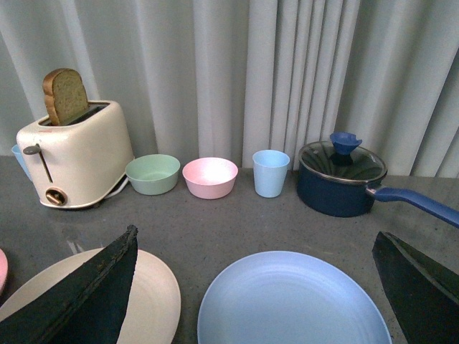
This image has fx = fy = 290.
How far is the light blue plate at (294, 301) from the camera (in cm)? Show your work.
Real size: about 21.2 cm
Edges: (204, 297), (369, 297)
Apparent size = 369 - 204 = 165 px
Distance = focal length * real size / apparent size = 290 * 21.2 / 165 = 37.3 cm
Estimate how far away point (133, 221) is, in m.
0.53
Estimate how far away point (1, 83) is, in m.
0.67
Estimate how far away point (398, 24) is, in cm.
52.5
